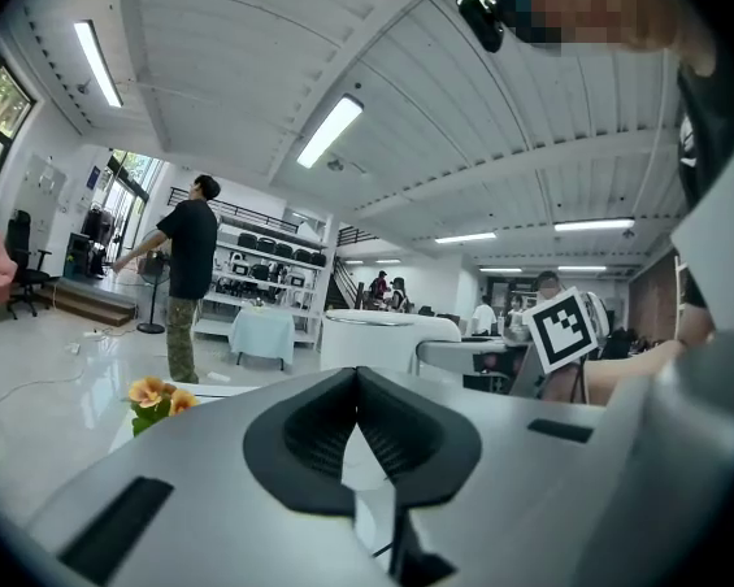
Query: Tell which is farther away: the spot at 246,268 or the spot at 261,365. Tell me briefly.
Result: The spot at 246,268 is more distant.
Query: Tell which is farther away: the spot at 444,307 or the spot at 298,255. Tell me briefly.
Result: The spot at 444,307 is more distant.
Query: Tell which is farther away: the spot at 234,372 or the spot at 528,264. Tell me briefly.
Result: The spot at 528,264 is more distant.
